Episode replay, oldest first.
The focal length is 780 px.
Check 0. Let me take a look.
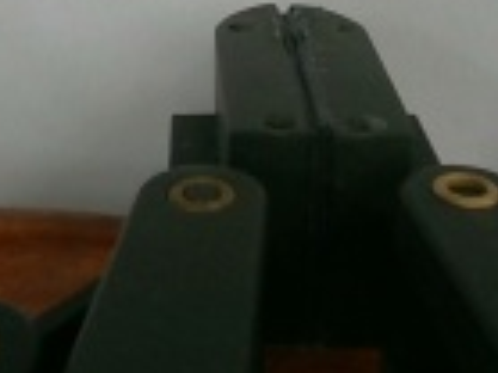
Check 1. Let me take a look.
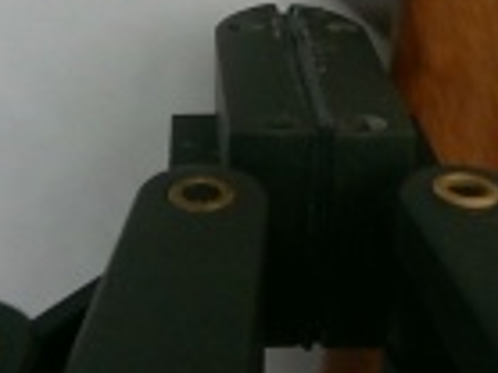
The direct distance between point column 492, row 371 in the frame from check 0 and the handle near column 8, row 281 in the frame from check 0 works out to 0.057m.
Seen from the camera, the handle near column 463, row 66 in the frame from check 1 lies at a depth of 0.093m.
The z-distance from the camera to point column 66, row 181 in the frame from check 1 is 0.112m.
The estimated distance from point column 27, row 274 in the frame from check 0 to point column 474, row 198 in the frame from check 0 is 0.052m.
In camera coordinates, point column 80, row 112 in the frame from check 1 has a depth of 0.111m.
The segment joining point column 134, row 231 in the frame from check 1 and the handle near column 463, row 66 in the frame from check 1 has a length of 0.046m.
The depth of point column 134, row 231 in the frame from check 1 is 0.071m.
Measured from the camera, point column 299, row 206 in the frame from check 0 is 0.085m away.
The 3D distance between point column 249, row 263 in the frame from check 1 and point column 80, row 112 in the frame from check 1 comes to 0.052m.
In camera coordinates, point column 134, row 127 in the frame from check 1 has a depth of 0.112m.
